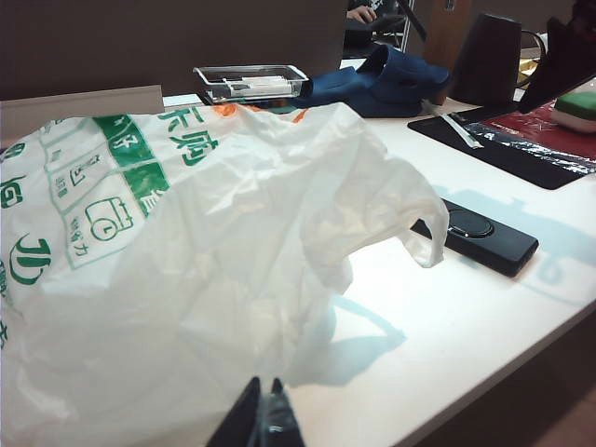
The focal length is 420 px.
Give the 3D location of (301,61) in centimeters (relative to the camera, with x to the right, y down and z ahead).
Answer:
(-1.0, -34.3, 89.2)

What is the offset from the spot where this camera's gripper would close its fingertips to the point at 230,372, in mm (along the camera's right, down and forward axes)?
(-34, 46, 146)

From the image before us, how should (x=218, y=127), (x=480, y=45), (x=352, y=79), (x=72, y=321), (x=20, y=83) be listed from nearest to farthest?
1. (x=72, y=321)
2. (x=218, y=127)
3. (x=20, y=83)
4. (x=352, y=79)
5. (x=480, y=45)

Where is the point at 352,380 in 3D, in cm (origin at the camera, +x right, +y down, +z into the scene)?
(3.5, 11.7, 31.7)

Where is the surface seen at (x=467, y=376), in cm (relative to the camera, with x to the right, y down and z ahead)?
(12.4, 11.7, 32.6)

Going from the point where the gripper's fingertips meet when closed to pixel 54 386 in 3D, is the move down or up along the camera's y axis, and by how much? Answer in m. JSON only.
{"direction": "down", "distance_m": 0.037}

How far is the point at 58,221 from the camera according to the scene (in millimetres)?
241

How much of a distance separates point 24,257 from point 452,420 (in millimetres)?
345

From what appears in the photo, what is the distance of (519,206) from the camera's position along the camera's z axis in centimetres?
55.9

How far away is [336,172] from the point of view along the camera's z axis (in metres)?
0.236

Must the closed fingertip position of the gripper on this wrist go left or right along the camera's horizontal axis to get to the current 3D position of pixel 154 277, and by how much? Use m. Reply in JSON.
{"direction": "left", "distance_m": 0.065}

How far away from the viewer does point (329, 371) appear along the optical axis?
32.2 cm

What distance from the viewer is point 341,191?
0.241 metres

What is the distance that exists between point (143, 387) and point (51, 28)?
2.065 feet

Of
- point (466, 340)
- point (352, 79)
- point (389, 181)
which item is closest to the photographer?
point (389, 181)

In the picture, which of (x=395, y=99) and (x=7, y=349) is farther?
(x=395, y=99)

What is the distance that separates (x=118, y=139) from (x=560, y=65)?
1.124 feet

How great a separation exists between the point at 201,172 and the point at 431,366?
23.2 centimetres

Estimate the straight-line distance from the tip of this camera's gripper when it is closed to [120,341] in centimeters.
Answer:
13.2

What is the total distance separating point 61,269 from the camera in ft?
0.700

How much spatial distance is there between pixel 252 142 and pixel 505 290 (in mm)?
293

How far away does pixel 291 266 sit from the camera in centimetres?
27.6

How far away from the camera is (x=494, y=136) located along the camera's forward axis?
0.756 meters

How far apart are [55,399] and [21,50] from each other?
0.616 m

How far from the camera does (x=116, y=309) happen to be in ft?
0.656

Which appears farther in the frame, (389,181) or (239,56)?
(239,56)

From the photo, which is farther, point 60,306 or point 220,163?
point 220,163
